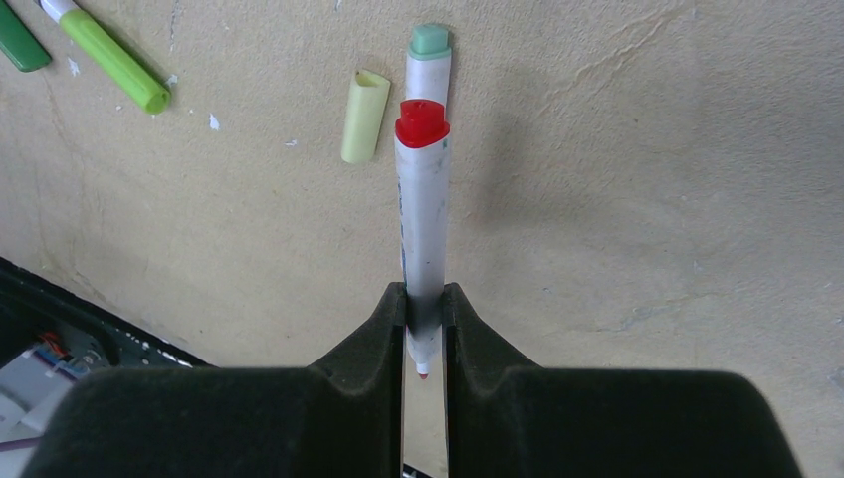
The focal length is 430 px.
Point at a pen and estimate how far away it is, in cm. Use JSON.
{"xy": [423, 144], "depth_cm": 9.4}
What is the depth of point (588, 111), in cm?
12.4
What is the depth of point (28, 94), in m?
0.21
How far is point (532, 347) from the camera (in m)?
0.20
